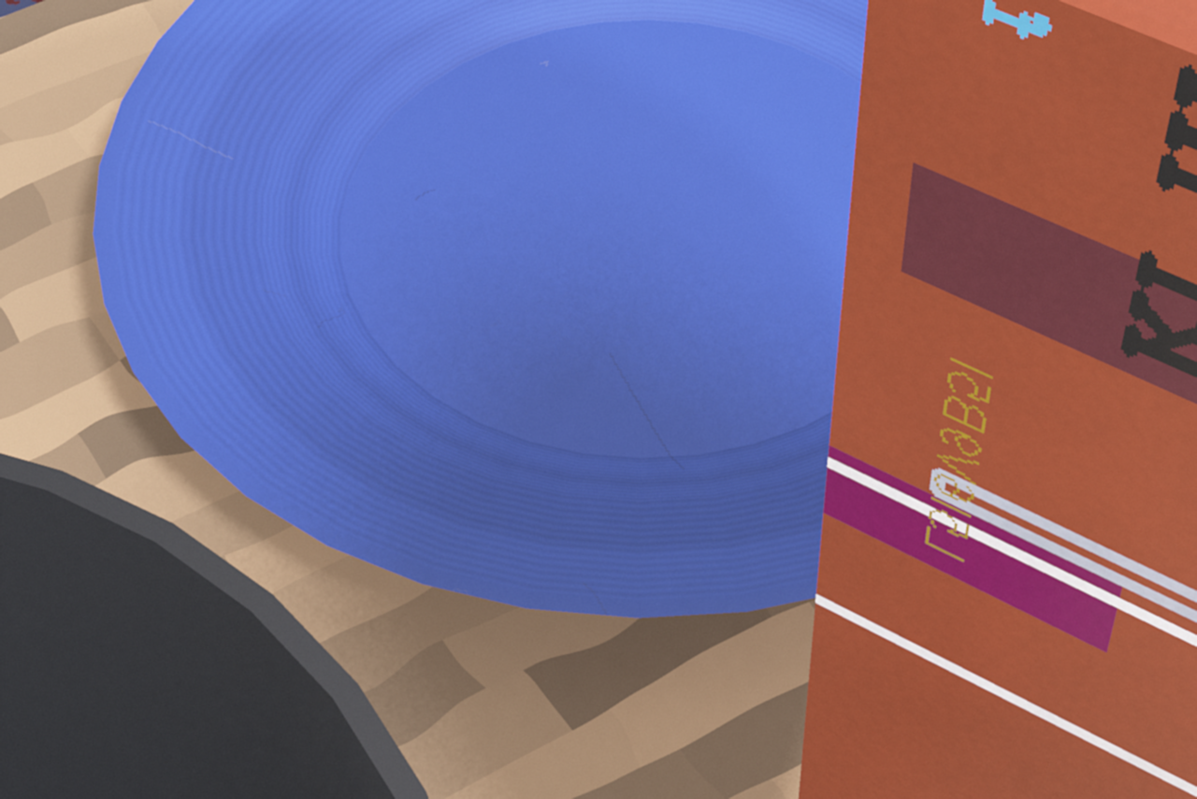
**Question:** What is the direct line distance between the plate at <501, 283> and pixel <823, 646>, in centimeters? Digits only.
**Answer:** 19.6

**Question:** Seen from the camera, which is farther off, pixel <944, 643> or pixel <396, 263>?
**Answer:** pixel <396, 263>

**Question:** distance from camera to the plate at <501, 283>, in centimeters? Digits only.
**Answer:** 42.5

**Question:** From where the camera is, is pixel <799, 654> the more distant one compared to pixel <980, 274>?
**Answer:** yes

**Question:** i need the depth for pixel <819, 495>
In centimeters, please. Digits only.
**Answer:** 38.6

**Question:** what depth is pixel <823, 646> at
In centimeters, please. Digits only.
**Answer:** 23.6

